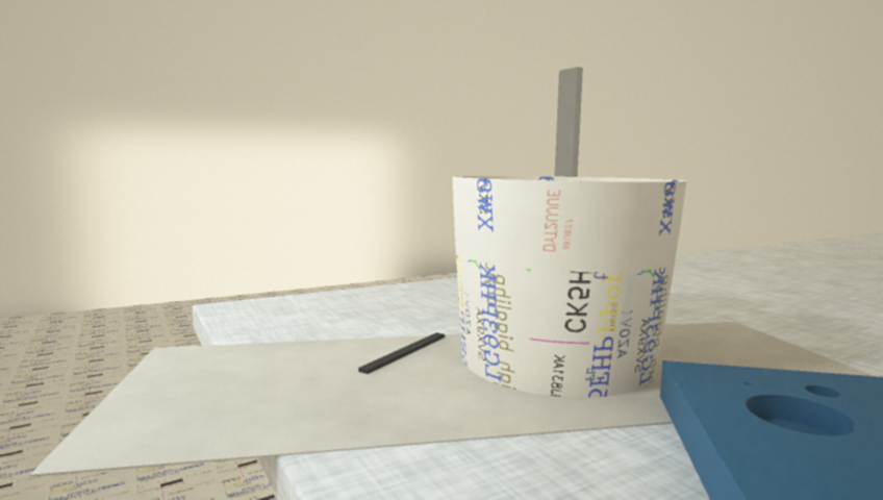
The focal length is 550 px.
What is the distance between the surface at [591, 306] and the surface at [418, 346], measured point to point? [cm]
17 cm
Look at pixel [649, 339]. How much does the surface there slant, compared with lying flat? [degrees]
85 deg
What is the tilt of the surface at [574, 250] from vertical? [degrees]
4 deg
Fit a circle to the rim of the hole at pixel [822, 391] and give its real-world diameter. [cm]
2 cm
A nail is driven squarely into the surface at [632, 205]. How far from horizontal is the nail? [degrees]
3 deg
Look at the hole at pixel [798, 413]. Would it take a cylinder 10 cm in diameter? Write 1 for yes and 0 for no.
0
